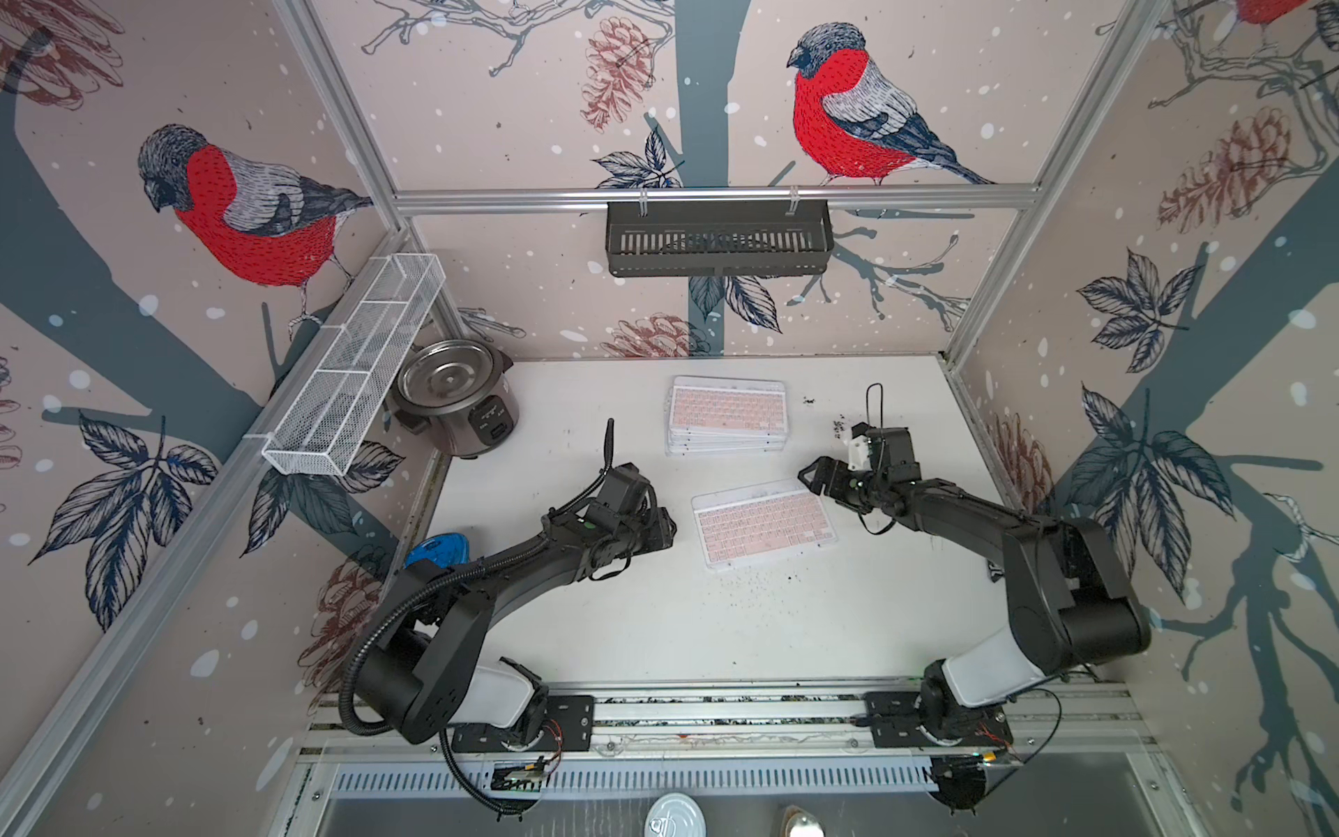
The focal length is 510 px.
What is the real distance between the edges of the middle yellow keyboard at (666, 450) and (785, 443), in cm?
24.8
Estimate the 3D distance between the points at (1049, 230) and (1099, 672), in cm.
78.3
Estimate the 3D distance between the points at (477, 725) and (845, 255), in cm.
107.1
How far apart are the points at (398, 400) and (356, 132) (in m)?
0.45
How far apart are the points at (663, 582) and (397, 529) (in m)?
0.54
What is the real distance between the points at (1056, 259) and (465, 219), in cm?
119.3
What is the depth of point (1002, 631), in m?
0.54
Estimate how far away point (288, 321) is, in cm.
73.7
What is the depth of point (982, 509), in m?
0.58
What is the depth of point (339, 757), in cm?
72.6
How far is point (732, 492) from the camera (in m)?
1.00
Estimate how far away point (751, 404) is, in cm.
109.6
